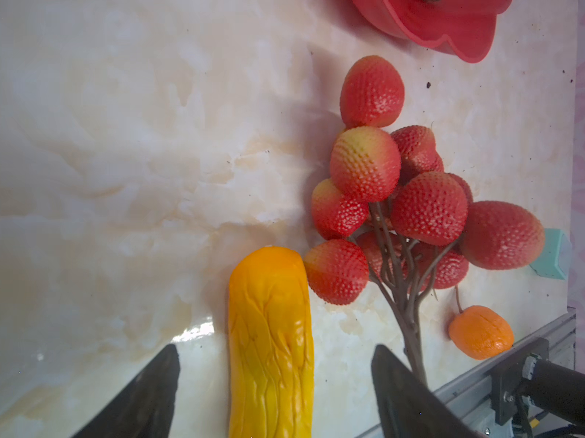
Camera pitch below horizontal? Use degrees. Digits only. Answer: 57
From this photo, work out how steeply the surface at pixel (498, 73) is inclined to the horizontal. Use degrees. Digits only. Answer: 0
